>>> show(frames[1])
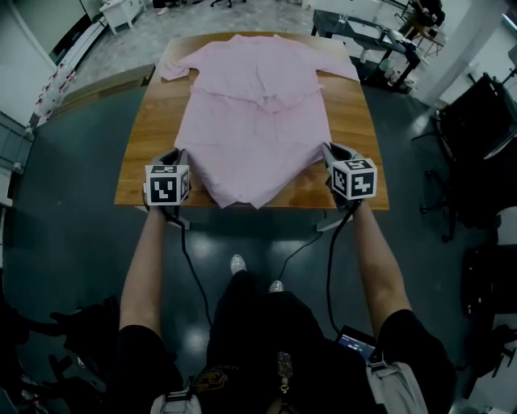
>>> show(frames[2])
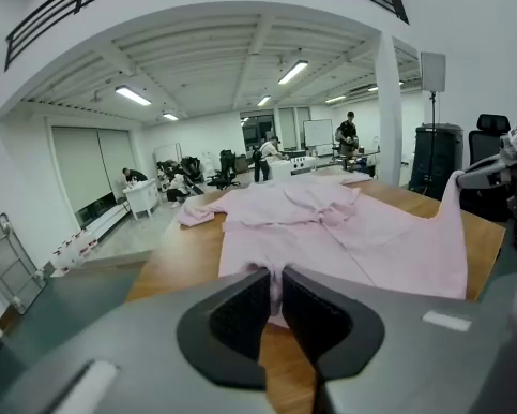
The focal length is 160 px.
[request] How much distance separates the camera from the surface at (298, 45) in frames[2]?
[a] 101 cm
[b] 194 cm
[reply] b
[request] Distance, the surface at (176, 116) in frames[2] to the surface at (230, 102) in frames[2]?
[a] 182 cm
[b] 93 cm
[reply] a
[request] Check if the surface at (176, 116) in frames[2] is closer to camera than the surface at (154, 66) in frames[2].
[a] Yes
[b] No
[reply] b
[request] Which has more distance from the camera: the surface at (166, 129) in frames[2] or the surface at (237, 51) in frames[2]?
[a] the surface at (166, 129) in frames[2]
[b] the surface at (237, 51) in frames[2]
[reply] a
